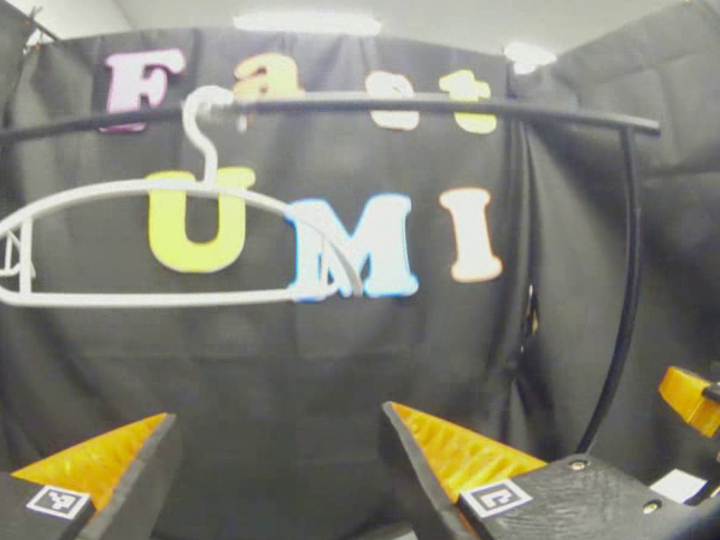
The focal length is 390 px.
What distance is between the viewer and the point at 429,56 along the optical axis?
109.7 centimetres

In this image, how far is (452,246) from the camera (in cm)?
118.3

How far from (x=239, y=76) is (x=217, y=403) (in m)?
1.116

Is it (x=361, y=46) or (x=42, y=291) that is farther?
(x=361, y=46)

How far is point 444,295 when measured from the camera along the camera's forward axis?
117.3 cm

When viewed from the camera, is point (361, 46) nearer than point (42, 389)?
No

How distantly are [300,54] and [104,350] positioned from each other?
1.191m

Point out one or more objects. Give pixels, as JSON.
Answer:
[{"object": "black rail", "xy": [349, 104]}]

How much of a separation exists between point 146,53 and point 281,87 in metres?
0.486

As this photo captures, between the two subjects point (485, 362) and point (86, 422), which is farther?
point (485, 362)

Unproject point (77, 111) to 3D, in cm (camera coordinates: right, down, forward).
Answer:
(-84.5, -53.9, 84.3)

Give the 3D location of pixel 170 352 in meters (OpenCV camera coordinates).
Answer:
(-0.486, 0.264, 0.912)

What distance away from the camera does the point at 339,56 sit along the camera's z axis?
1066mm

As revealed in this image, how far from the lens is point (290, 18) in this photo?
7.838ft

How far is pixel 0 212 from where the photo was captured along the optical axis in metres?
0.749

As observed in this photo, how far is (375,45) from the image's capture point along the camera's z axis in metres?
1.073

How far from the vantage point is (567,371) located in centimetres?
101.1

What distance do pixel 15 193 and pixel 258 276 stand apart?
806 mm
